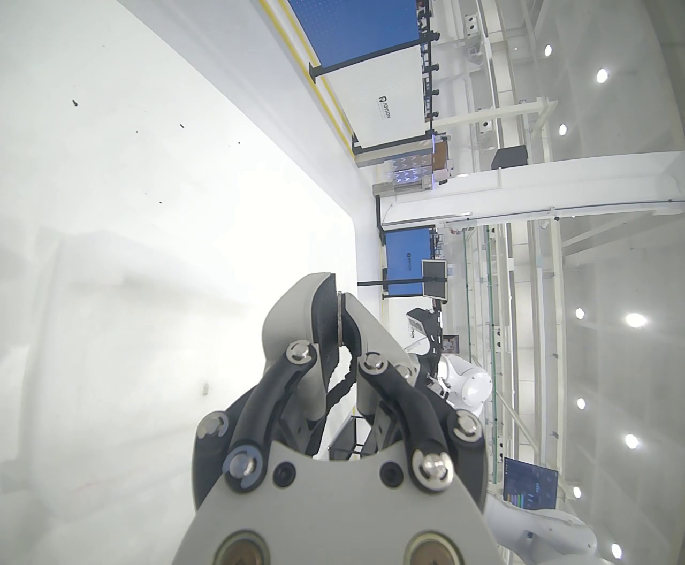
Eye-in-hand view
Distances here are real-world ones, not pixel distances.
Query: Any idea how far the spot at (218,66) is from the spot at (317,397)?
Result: 186.3 centimetres.
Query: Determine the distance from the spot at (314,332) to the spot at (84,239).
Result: 18.9 centimetres.
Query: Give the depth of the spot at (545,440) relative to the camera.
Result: 429.6 centimetres.
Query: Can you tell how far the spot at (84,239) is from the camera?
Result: 16.9 centimetres.
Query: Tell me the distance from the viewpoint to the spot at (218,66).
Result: 129.8 centimetres.
